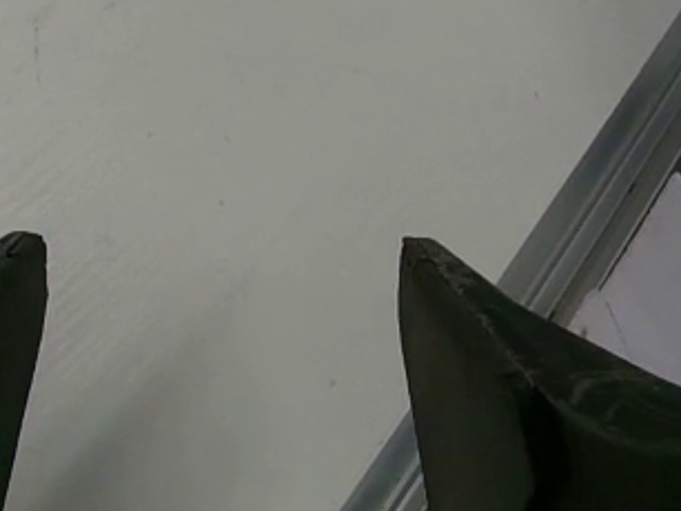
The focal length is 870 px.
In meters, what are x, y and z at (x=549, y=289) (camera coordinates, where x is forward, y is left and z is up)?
(0.415, -0.095, -0.015)

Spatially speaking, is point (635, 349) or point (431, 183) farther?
point (635, 349)

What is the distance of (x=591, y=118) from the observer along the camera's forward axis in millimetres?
435

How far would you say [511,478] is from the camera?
88mm

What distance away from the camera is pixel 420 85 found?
0.370m

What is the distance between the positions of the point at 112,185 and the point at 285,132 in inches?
2.89

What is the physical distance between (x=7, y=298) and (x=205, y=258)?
18.4 centimetres

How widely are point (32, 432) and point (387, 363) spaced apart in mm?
143

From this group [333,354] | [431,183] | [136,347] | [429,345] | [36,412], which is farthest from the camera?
[431,183]

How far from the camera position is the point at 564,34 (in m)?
0.425

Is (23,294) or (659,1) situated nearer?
(23,294)

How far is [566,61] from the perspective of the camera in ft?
1.397

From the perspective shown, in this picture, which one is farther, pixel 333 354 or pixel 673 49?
pixel 673 49

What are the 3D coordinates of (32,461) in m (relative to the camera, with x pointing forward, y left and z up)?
(0.271, 0.096, -0.064)

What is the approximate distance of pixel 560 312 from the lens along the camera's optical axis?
41.7 centimetres

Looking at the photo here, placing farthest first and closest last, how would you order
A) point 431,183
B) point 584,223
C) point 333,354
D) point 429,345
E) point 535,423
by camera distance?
point 584,223
point 431,183
point 333,354
point 429,345
point 535,423

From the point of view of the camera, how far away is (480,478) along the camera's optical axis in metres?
0.100

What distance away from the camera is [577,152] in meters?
0.428

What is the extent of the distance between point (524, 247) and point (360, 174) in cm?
9.7

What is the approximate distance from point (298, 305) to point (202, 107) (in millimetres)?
82

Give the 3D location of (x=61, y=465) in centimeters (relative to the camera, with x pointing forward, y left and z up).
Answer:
(27.7, 8.9, -6.6)

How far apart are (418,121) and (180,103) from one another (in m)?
0.111

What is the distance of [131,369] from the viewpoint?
0.956 ft
